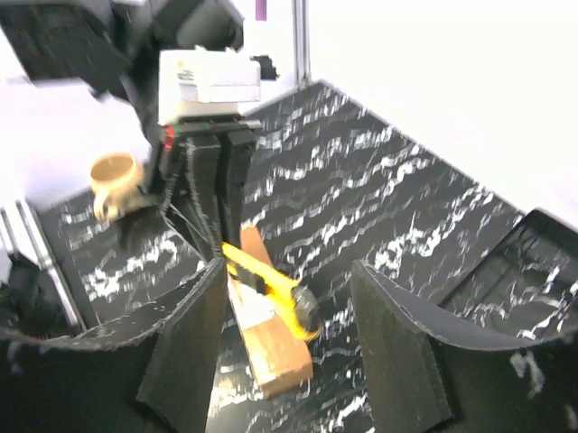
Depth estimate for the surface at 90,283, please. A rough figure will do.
0.60 metres
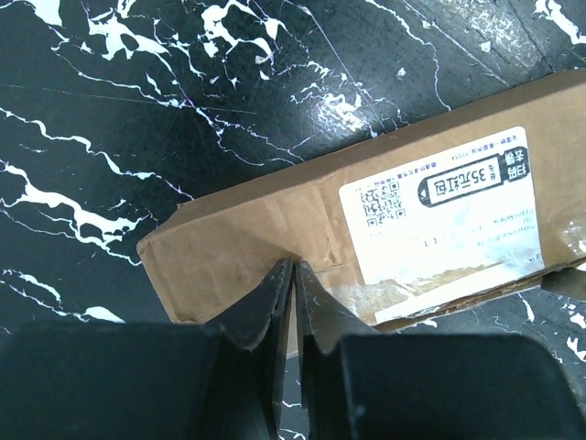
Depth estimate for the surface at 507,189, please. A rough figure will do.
0.14 metres
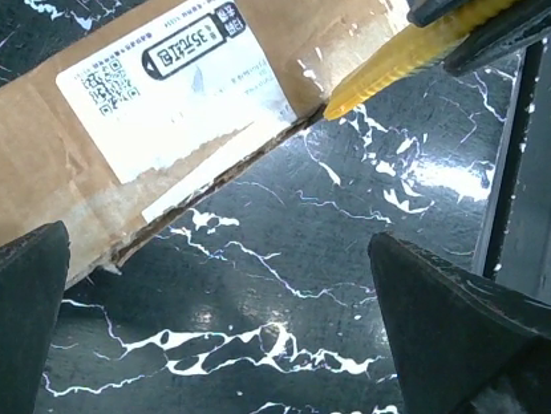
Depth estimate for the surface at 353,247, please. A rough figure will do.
0.32 metres
